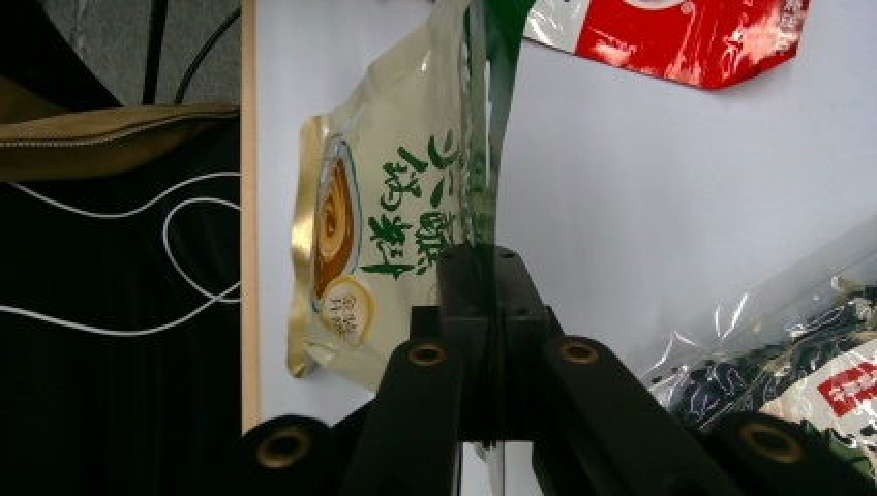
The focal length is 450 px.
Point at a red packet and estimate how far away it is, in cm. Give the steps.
Pixel: (702, 44)
Edge pixels: (547, 44), (797, 44)
Span in the image = 797 - 547 = 250 px
True span ≈ 11.7 cm
Depth = focal length × true span / span in the image = 450 × 11.7 / 250 = 21.1 cm
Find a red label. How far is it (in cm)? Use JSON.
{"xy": [849, 389], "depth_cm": 17.7}
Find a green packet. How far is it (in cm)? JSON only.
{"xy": [363, 286], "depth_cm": 17.8}
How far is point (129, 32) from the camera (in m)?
1.041
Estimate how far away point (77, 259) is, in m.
0.259
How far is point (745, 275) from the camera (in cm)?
20.5
